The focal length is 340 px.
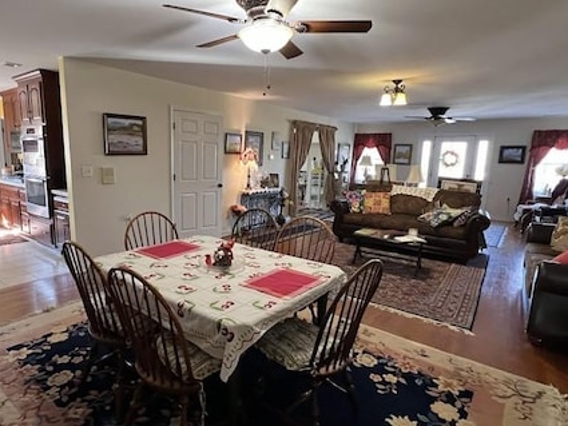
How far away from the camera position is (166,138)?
469cm

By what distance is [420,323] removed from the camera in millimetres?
3148

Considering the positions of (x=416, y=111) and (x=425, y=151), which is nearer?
(x=416, y=111)

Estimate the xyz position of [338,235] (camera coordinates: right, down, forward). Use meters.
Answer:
(0.89, 0.39, 5.97)

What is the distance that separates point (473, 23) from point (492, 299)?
2.67 metres

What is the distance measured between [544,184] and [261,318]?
9043mm

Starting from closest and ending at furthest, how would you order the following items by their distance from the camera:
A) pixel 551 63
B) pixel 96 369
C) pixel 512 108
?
pixel 96 369 → pixel 551 63 → pixel 512 108

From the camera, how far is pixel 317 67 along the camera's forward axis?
3.91 meters

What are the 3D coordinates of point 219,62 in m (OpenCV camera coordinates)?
(-0.73, -1.65, 3.68)

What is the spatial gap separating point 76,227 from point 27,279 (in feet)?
2.48

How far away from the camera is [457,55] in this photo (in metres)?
3.50

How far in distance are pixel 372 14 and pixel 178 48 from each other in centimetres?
180

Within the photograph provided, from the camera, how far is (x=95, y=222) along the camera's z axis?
13.2 feet

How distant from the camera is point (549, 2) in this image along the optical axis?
2.34m

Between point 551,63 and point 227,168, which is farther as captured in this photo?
point 227,168

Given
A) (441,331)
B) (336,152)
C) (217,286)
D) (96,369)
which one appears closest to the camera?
(217,286)

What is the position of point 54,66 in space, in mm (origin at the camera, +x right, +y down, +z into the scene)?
(-2834, -1802, 3914)

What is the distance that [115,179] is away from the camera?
4179mm

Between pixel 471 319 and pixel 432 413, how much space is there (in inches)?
58.2

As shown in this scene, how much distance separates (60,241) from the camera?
14.5 feet

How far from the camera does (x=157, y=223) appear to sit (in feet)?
14.4

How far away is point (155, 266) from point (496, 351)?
2621 mm

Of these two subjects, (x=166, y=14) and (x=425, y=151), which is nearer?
(x=166, y=14)
